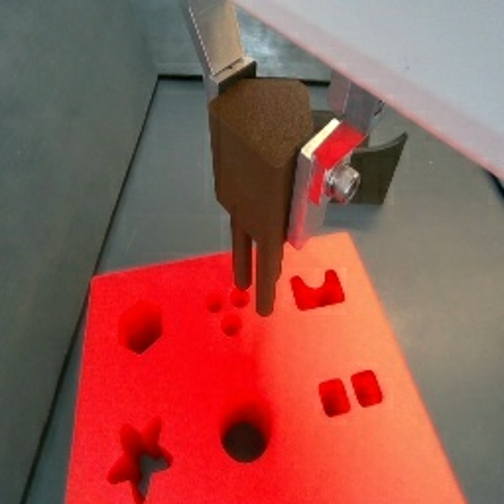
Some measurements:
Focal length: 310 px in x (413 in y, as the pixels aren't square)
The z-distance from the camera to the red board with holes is 8.2 inches.
